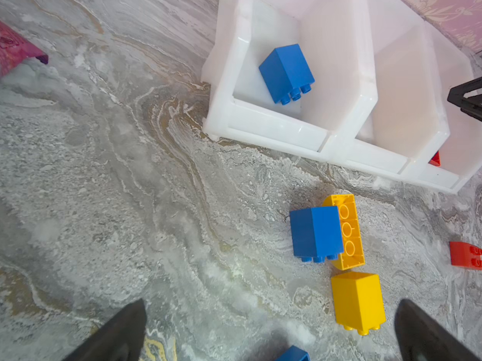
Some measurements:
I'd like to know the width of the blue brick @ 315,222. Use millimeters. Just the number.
43
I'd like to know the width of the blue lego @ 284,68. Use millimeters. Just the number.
43
